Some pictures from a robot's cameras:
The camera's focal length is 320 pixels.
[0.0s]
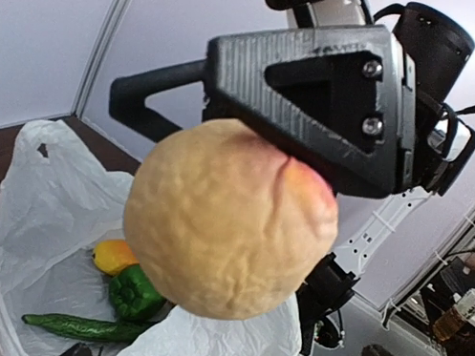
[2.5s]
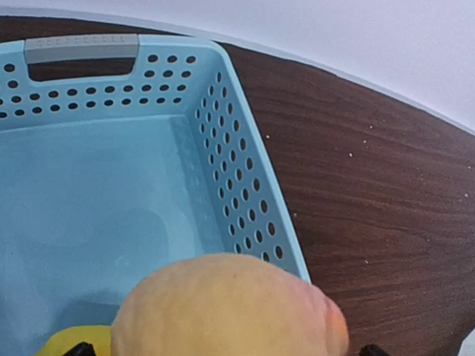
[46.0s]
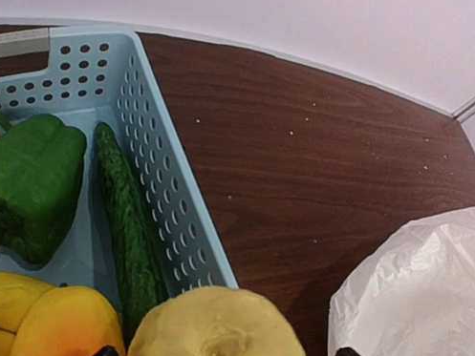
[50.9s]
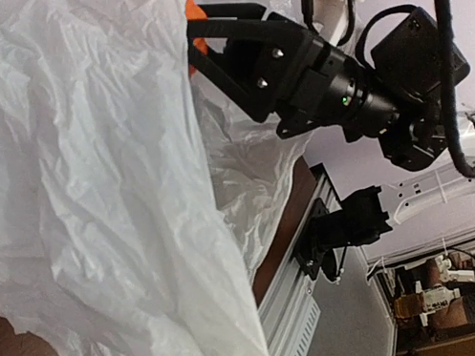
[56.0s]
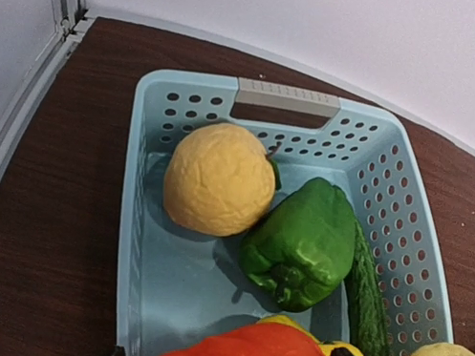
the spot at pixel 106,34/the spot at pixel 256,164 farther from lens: The spot at pixel 106,34.
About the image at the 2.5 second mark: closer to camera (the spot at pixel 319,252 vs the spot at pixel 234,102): The spot at pixel 234,102.
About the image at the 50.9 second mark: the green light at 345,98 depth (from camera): 0.218 metres.
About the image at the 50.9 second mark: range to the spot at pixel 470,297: 1.050 metres.
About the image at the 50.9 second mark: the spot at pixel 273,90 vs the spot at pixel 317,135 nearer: The spot at pixel 273,90.
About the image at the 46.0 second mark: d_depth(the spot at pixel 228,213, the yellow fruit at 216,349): 0.189 metres.
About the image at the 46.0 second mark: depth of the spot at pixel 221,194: 0.280 metres.
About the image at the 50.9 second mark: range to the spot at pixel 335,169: 0.751 metres.
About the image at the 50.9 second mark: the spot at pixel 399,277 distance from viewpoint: 1.085 metres.
